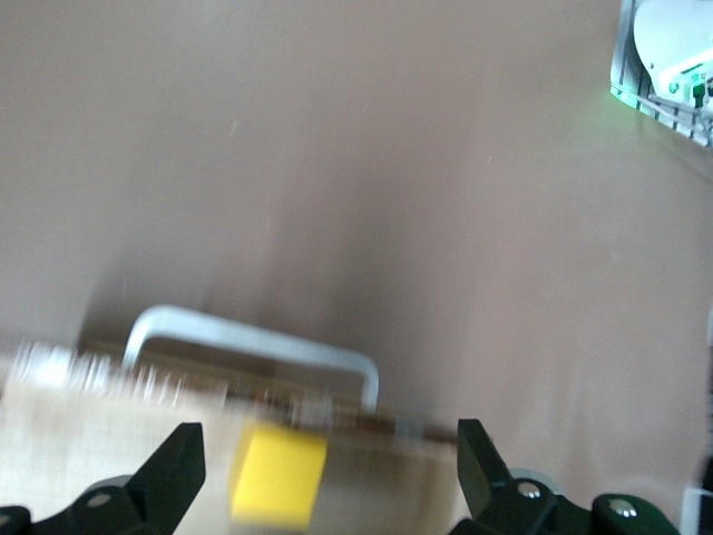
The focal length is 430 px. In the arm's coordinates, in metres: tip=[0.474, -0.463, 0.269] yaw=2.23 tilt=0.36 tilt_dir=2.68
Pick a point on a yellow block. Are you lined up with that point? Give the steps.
Yellow block: pixel (280, 477)
Going straight down, the gripper lands at: (261, 355)
Gap right in the image ≈ -0.002 m
Gap up in the image ≈ -0.064 m
Image right, in the arm's axes = (cos(yaw), sin(yaw)) = (cos(2.23), sin(2.23)) = (-0.612, 0.790)
Image up, in the arm's axes = (-sin(yaw), cos(yaw)) = (-0.790, -0.612)
Move = gap right * image right + gap up * image up = -0.002 * (-0.612, 0.790) + (-0.064) * (-0.790, -0.612) = (0.052, 0.038) m
New position = tip + move = (0.474, -0.463) + (0.052, 0.038) = (0.526, -0.425) m
Length of the move = sqrt(0.052^2 + 0.038^2) = 0.064 m
Lined up (within 0.02 m)? 0.064 >= 0.02, so no
